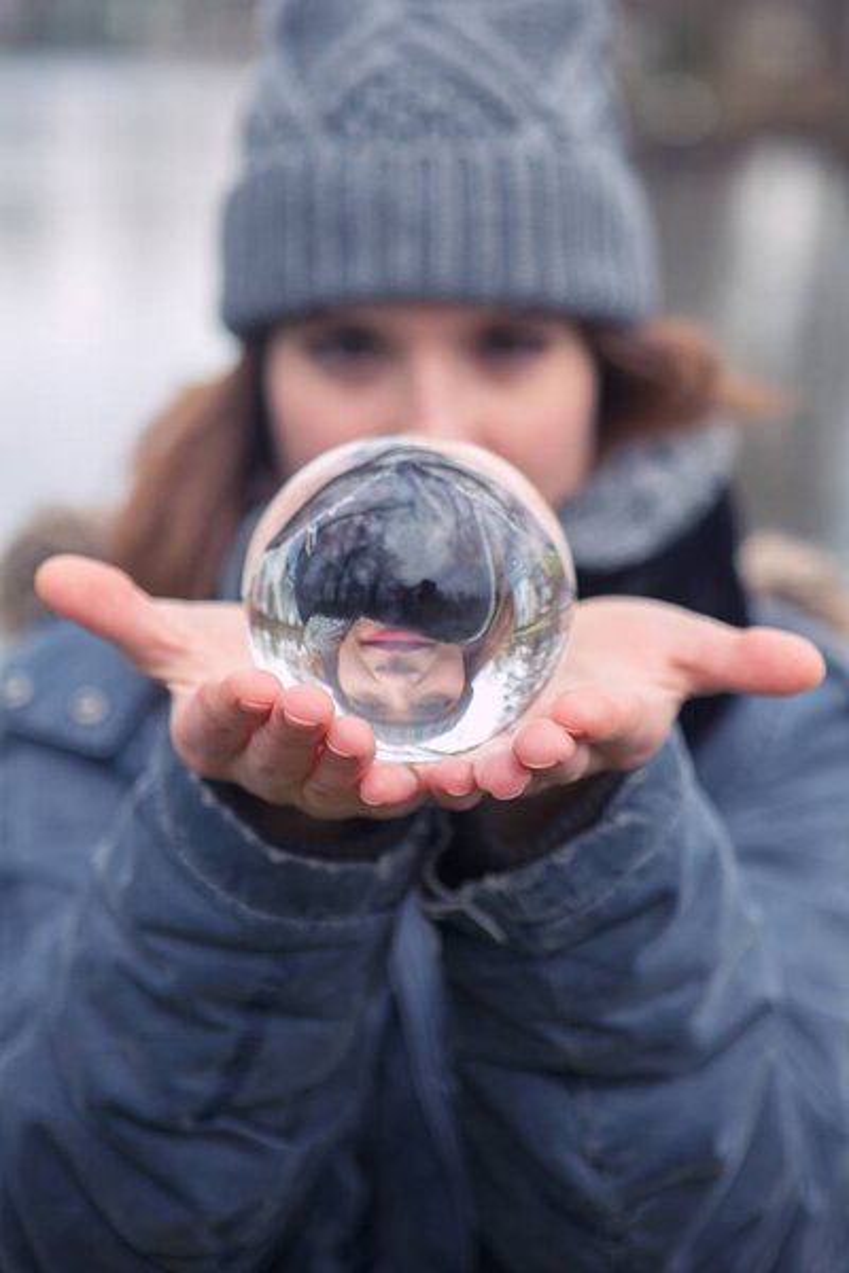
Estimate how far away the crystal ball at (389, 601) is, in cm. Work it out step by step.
Endpoints: (241, 594), (576, 594)
True size ~ 7.9 cm
Size in the image = 576 - 241 = 335 px
Focal length ~ 2230 px
Depth = focal length * true size / size in the image = 2230 * 7.9 / 335 = 52.6 cm
